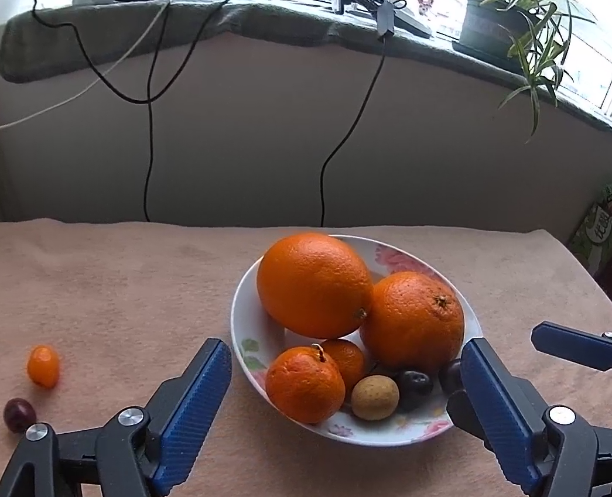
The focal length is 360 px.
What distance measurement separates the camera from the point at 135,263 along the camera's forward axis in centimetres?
27.7

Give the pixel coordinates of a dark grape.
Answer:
(18,414)

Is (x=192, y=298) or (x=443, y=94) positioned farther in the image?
(x=443, y=94)

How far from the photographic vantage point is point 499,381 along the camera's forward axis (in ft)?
0.267

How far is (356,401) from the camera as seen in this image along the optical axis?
185 millimetres

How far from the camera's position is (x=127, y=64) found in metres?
0.334

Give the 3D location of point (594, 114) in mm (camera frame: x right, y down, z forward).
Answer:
(567, -273, 509)

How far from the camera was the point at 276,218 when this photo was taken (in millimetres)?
504

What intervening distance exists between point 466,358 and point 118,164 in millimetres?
442

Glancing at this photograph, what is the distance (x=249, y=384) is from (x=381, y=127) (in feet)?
1.199

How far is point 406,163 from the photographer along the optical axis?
49.4 centimetres

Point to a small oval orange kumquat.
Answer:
[43,366]

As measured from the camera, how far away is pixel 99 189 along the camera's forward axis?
41.8 centimetres

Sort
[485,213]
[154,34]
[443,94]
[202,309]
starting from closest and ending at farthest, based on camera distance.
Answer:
[202,309]
[154,34]
[443,94]
[485,213]

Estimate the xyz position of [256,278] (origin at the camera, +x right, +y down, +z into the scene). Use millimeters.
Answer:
(-32, 19, 229)

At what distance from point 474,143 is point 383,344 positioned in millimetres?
417

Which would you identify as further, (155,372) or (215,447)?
(155,372)

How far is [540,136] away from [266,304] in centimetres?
56.9

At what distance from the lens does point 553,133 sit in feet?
1.677
